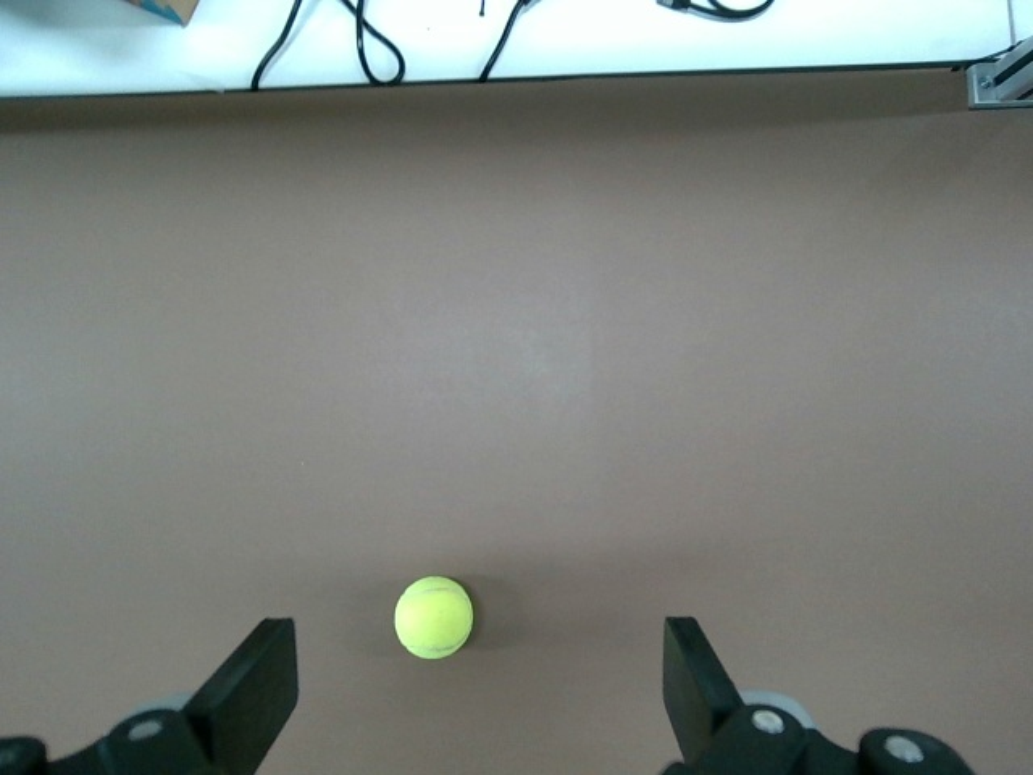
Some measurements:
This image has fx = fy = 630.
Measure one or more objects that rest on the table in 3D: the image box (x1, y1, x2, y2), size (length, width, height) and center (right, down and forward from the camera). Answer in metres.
- yellow tennis ball: [394, 576, 473, 659], [0.059, 0.059, 0.041], [-0.068, 0.190, 0.523] m

